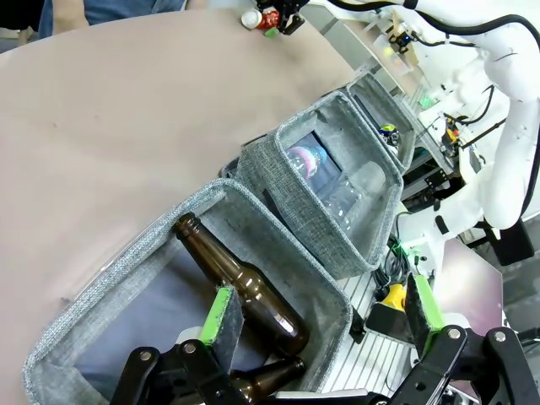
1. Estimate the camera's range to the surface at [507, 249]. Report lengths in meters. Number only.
1.917
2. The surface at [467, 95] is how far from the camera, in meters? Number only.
1.426
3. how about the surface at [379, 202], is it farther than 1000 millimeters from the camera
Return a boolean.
false
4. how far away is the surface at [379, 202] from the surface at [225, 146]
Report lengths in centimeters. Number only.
30.5
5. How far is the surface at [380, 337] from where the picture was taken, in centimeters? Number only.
66.9
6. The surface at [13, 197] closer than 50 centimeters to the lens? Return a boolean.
true
